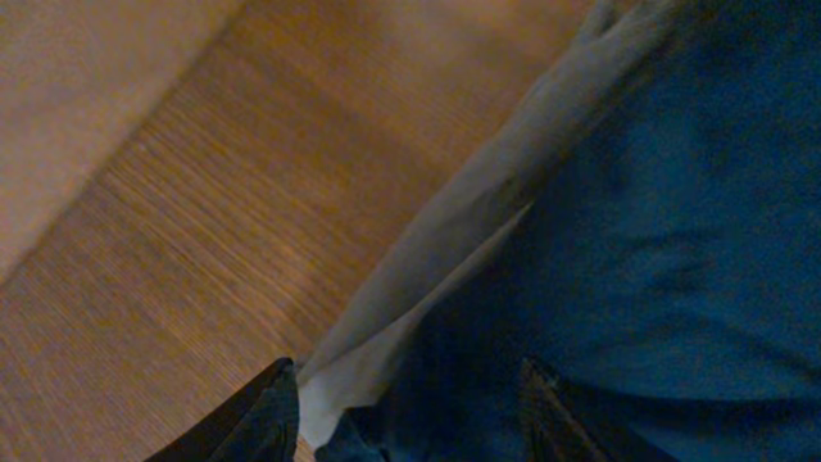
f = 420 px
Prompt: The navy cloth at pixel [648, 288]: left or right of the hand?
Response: Right.

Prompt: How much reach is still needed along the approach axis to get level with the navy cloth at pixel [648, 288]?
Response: 2.7 inches.

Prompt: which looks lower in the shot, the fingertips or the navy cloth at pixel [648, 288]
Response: The fingertips.

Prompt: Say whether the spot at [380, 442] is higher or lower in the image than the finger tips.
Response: Lower.

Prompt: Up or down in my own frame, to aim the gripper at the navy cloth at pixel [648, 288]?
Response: Down.

